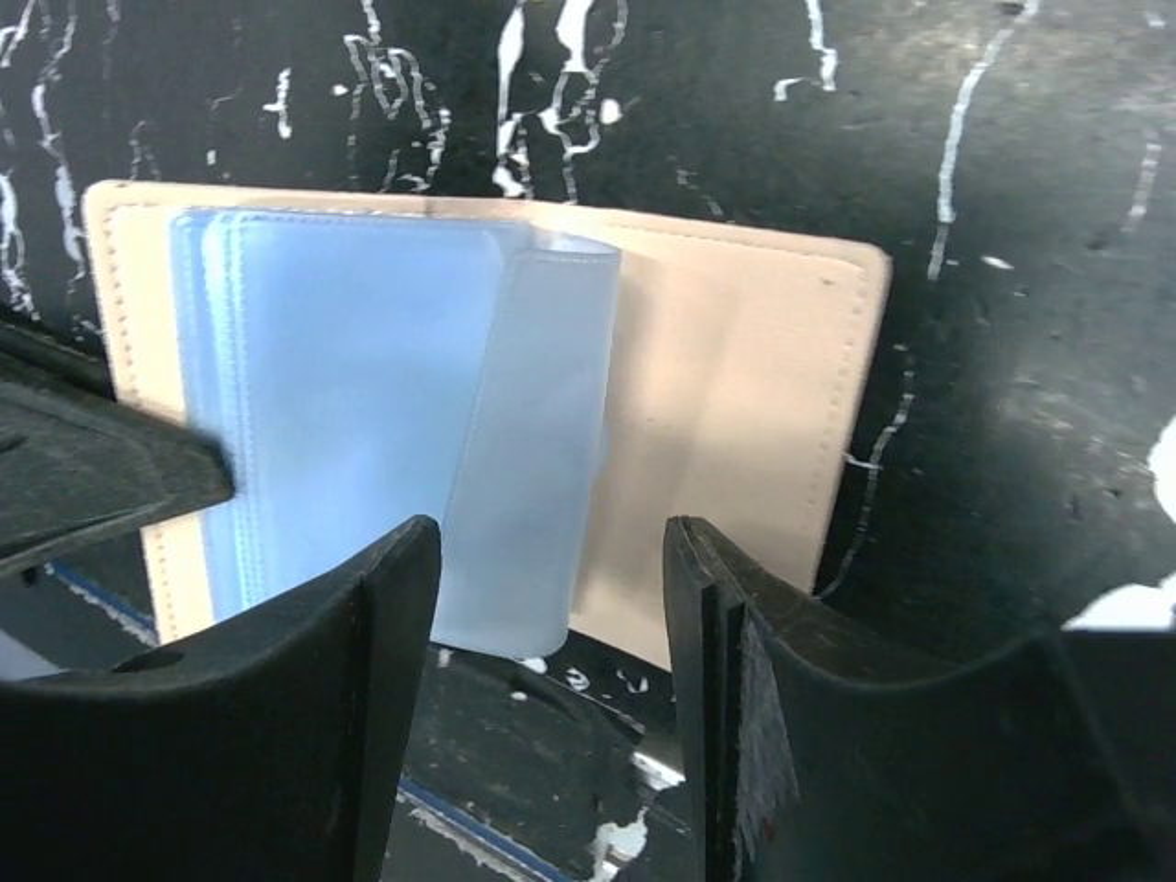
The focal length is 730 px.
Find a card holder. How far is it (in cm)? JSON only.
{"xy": [386, 368], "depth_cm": 14.2}
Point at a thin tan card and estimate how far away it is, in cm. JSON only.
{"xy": [745, 326], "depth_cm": 14.8}
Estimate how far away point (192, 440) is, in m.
0.138
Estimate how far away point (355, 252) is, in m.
0.131
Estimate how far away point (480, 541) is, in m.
0.161
